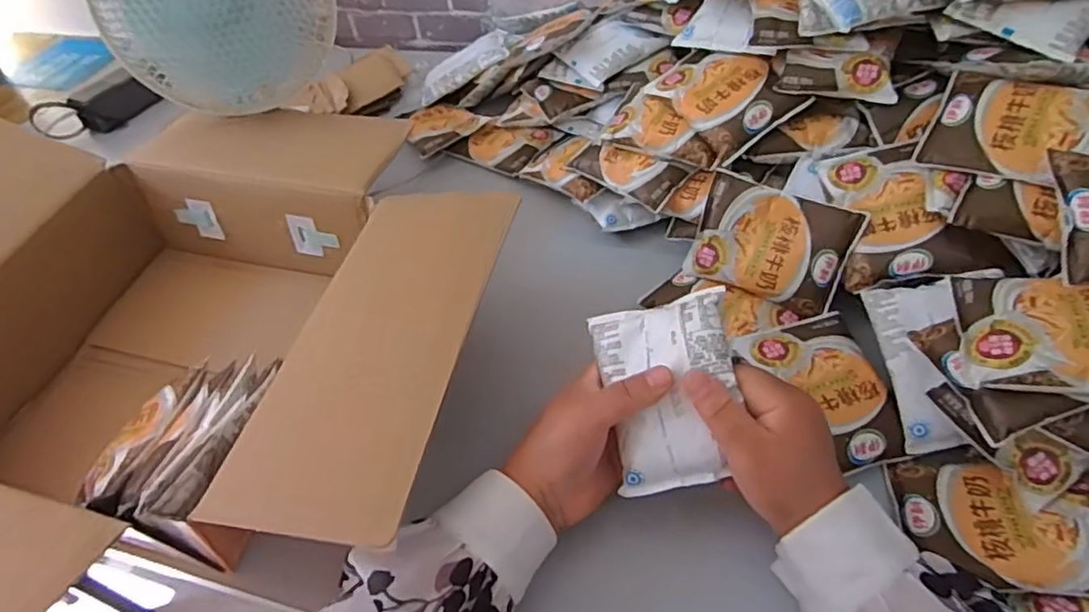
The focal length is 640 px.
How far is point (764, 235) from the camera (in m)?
0.545
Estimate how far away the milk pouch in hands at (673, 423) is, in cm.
42.9
